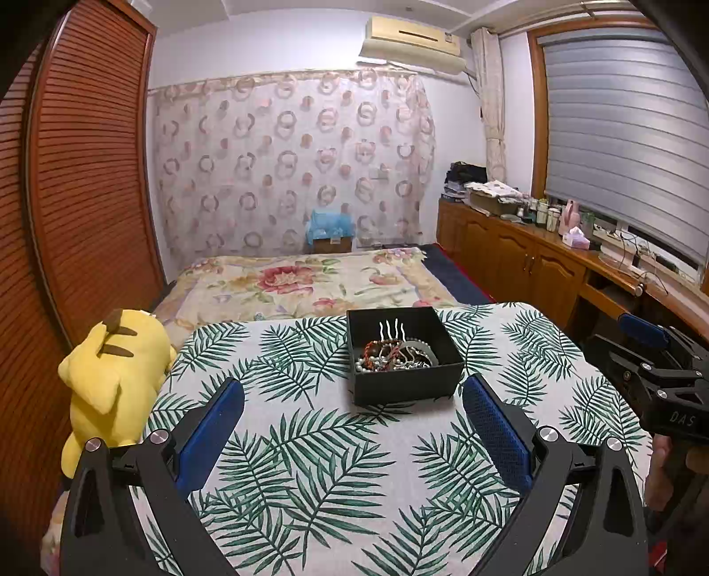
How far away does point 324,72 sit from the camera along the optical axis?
1552 mm

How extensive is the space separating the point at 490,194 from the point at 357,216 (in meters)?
1.08

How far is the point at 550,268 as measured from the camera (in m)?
1.20

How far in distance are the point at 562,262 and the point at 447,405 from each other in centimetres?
131.7

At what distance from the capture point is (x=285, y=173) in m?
1.90

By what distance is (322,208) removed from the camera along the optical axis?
6.926ft

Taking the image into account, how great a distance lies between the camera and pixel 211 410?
0.08 m

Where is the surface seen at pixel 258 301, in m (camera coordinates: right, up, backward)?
(-0.398, 0.001, -1.081)

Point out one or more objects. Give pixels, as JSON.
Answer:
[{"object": "black box", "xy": [400, 354]}]

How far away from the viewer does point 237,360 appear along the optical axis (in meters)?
0.37

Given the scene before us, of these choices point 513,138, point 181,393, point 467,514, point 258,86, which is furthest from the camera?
point 513,138

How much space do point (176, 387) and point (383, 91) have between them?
91.99 inches

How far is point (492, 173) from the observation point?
1861 millimetres

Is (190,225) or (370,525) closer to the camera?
(370,525)

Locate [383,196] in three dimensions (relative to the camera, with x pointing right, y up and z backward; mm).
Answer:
(237, 872, -2137)

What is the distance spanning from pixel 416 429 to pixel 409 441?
0.064 ft

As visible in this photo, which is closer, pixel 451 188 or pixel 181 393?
pixel 181 393

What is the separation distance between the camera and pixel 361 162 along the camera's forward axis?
1.98 metres
